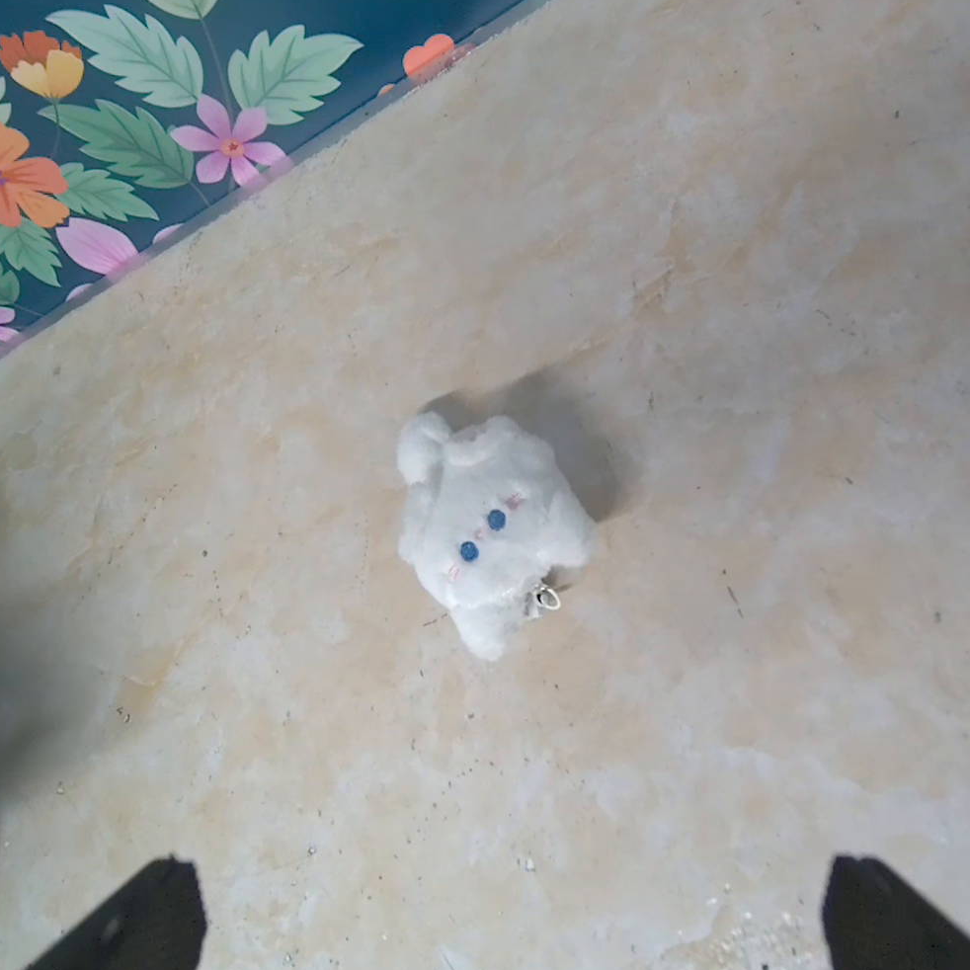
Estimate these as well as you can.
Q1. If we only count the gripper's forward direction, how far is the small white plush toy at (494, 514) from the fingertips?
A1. about 15.8 cm

